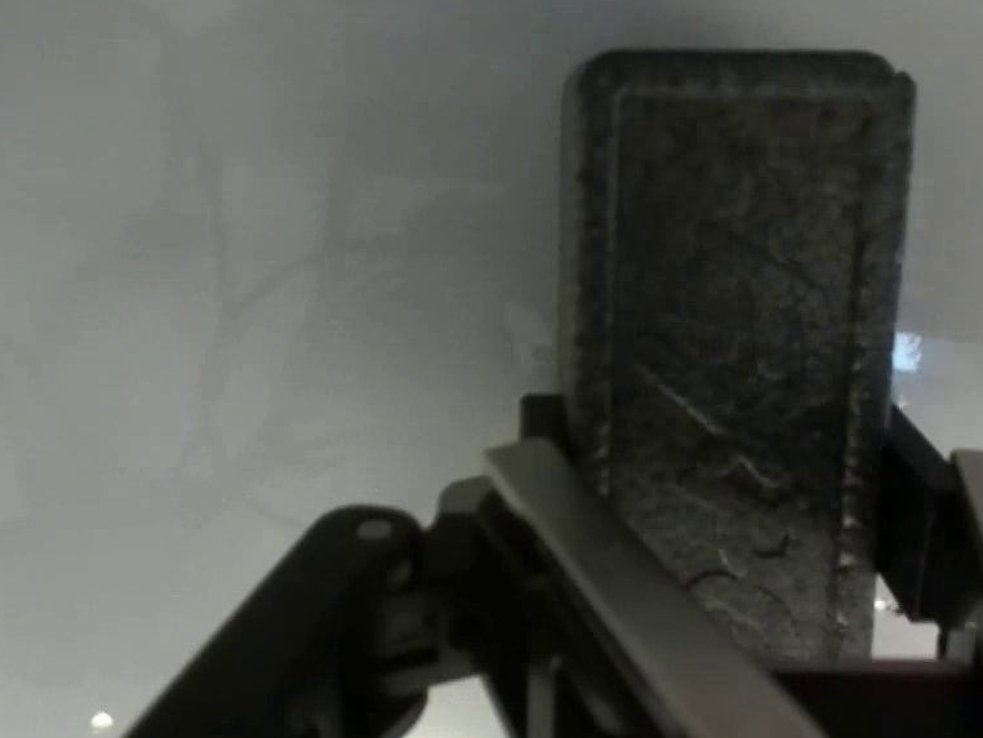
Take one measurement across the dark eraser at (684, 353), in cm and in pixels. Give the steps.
Physical size: about 4.9 cm
Endpoints: (560, 351), (891, 357)
Apparent size = sqrt((891 - 560)^2 + (357 - 351)^2) = 331 px
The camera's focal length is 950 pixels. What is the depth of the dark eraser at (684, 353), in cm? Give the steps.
Depth = focal length * physical size / apparent size = 950 * 4.9 / 331 = 14.1 cm
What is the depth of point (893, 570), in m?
0.145
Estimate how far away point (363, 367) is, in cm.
19.6
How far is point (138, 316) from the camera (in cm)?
19.4
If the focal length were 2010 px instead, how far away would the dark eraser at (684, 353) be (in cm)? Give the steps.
Depth = focal length * physical size / apparent size = 2010 * 4.9 / 331 = 29.8 cm
